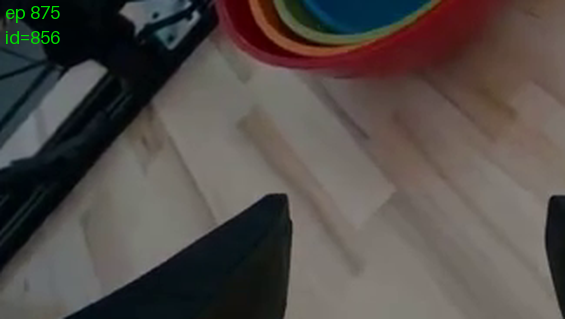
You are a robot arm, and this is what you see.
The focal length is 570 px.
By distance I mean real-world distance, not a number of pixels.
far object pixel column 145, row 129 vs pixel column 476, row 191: pixel column 145, row 129
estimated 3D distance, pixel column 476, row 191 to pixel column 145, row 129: 389 millimetres
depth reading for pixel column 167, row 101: 626 millimetres
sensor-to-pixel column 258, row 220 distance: 92 millimetres
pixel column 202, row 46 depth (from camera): 623 millimetres
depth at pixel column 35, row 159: 660 millimetres
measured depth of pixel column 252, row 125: 529 millimetres
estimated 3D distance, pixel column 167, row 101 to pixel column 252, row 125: 139 millimetres
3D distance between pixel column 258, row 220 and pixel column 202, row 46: 554 millimetres
